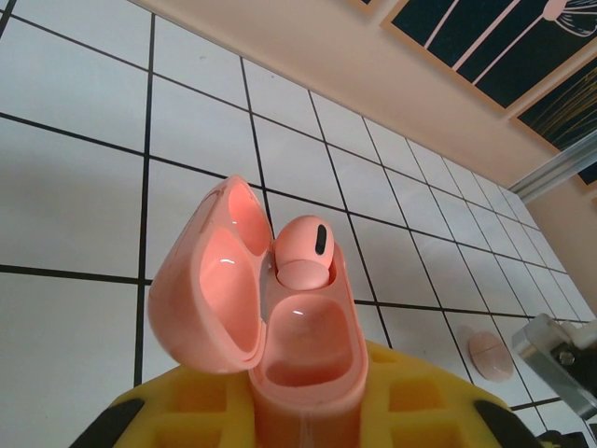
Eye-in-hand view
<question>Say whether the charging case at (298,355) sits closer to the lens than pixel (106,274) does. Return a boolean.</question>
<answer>True</answer>
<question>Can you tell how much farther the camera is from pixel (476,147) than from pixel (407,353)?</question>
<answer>Roughly 404 mm farther from the camera.</answer>
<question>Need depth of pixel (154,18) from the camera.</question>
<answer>368 mm from the camera.</answer>
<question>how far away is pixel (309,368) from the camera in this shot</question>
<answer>I'd say 69 mm.</answer>
